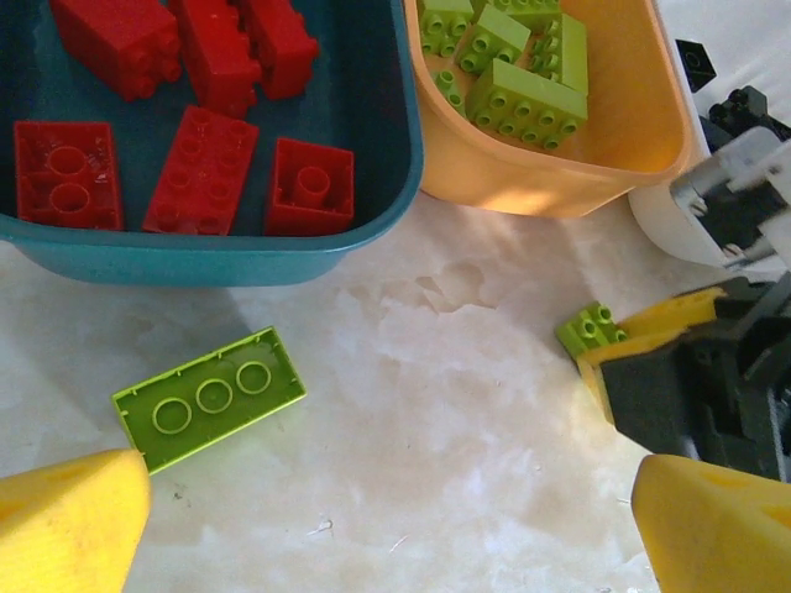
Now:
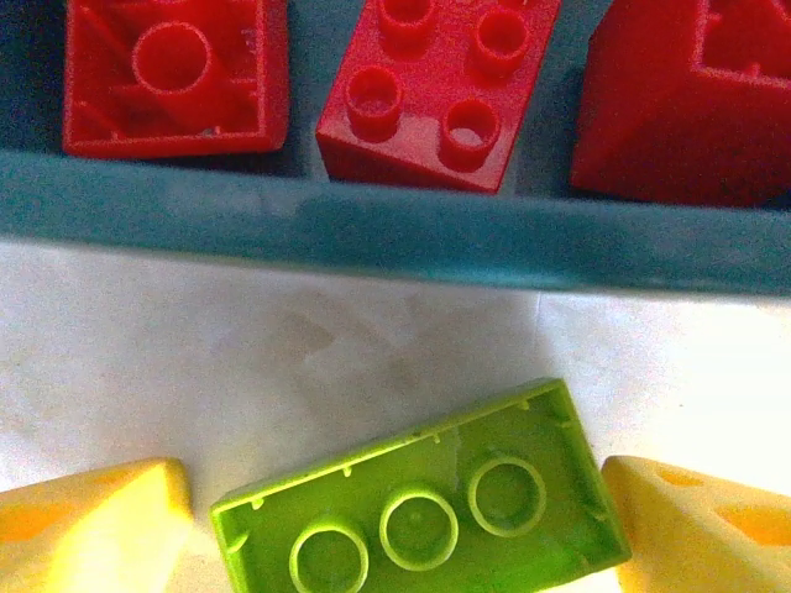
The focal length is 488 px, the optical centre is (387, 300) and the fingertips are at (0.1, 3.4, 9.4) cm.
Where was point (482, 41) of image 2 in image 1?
[211, 193]
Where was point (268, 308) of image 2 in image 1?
[115, 314]
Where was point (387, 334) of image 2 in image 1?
[181, 321]
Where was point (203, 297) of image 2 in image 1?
[78, 312]
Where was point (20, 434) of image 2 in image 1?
out of view
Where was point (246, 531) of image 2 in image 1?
[128, 409]
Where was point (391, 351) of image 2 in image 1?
[184, 329]
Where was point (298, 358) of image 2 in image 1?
[135, 337]
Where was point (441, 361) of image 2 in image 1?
[211, 331]
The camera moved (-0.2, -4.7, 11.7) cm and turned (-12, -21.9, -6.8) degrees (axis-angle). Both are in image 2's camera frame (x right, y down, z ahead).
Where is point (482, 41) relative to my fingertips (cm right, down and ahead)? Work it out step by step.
In image 1: (211, 193)
Lens distortion: small
Corrected for the turn = (211, 193) rotated by (12, 21.9, 6.8) degrees = (420, 78)
Parallax in x = 420 − 482 = -62 px
Pixels from centre = 420 − 387 = 33 px
Depth = (focal length × move right − pixels from centre × move ahead) ÷ parallax = (488 × (-0.2) − 33 × 11.7) ÷ (-62) = (-97.6 − 386.1) ÷ (-62) = -483.7 ÷ (-62) = 7.8 cm
Right of the camera = (x − centre x) × depth ÷ focal length = (482 − 387) × 7.8 ÷ 488 = 1.5 cm
Down from the camera = (y − centre y) × depth ÷ focal length = (41 − 300) × 7.8 ÷ 488 = -4.1 cm
Offset = (right, down, depth) − fingertips = (1.5, -4.1, 7.8) − (0.1, 3.4, 9.4) = (1.4, -7.5, -1.6) cm
Would the fingertips close on that exact spot? no
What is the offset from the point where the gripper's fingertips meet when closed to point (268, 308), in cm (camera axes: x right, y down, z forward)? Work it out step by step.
In image 1: (115, 314)
Lens distortion: small
Corrected for the turn = (115, 314) rotated by (12, 21.9, 6.8) degrees = (328, 196)
Parallax in y = 196 − 308 = -112 px
Pixels from centre = 196 − 300 = -104 px
Depth = (focal length × move down − pixels from centre × move ahead) ÷ parallax = (488 × (-4.7) − (-104) × 11.7) ÷ (-112) = (-2293.6 − (-1216.8)) ÷ (-112) = -1076.8 ÷ (-112) = 9.6 cm
Right of the camera = (x − centre x) × depth ÷ focal length = (268 − 387) × 9.6 ÷ 488 = -2.3 cm
Down from the camera = (y − centre y) × depth ÷ focal length = (308 − 300) × 9.6 ÷ 488 = 0.2 cm
Offset = (right, down, depth) − fingertips = (-2.3, 0.2, 9.6) − (0.1, 3.4, 9.4) = (-2.4, -3.2, 0.2) cm
Would the fingertips close on that exact spot? no
